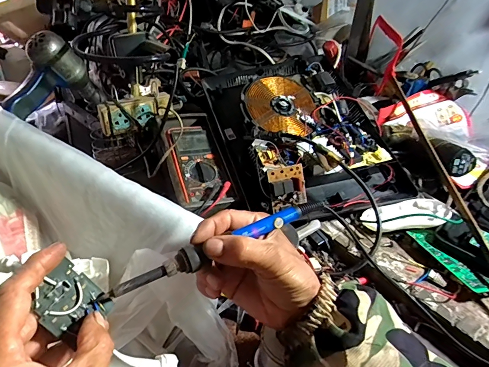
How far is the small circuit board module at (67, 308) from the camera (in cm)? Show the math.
Endpoints: (55, 267), (105, 315)
Physical size: about 5.1 cm
Size in pixels = sqrt((105 - 55)^2 + (315 - 267)^2) = 69 px
Focal length: about 340 px
Depth = focal length * physical size / size in pixels = 340 * 5.1 / 69 = 25.1 cm
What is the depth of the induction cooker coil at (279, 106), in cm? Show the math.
Endpoints: (245, 106), (315, 106)
Physical size: about 13.4 cm
Size in pixels = 315 - 245 = 70 px
Depth = focal length * physical size / size in pixels = 340 * 13.4 / 70 = 65.1 cm
